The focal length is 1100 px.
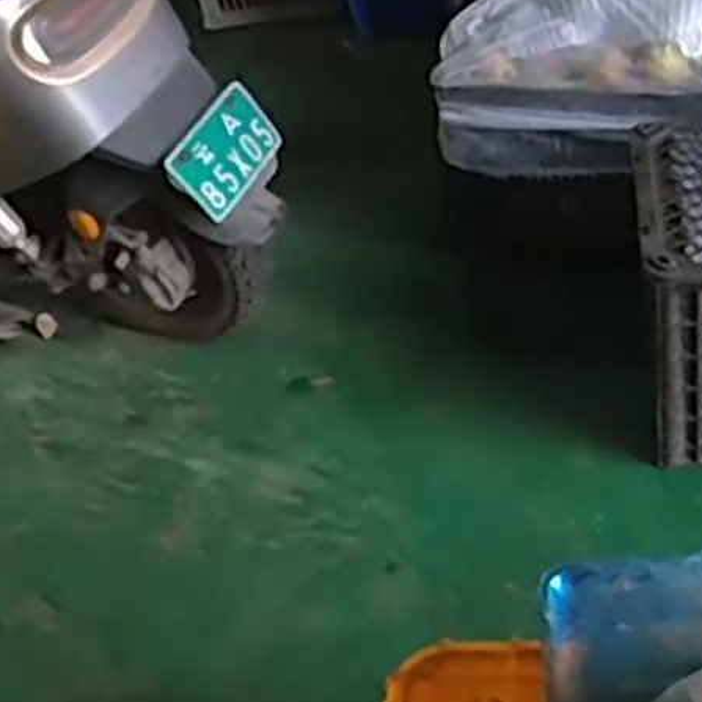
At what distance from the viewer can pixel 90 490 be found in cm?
148.7

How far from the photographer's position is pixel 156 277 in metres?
1.526

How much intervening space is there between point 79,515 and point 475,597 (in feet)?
1.796

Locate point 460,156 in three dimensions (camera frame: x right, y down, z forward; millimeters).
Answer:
(169, -296, 1686)

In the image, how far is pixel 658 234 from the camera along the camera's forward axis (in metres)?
1.207

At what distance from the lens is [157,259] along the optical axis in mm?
1515

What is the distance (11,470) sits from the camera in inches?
60.36

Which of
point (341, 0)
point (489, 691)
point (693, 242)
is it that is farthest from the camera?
point (341, 0)

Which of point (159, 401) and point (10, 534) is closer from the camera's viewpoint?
point (10, 534)

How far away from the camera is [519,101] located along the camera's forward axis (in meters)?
1.594

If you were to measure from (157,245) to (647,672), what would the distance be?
3.349 feet

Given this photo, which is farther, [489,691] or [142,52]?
[142,52]

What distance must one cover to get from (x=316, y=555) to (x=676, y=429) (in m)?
0.459

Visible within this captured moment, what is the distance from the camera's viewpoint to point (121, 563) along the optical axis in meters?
1.392

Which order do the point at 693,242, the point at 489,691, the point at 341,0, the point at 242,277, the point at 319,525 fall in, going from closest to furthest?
1. the point at 489,691
2. the point at 693,242
3. the point at 319,525
4. the point at 242,277
5. the point at 341,0

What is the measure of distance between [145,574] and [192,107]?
571 millimetres

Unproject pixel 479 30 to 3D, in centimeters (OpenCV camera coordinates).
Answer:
(19.4, -47.7, 165.4)

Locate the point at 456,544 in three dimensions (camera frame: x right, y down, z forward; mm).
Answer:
(124, 228, 1281)

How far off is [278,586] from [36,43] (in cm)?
65.8

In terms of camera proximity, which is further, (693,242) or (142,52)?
(142,52)

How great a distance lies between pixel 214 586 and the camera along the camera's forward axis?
52.13 inches

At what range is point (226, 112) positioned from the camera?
4.618ft

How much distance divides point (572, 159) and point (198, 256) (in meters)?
0.553
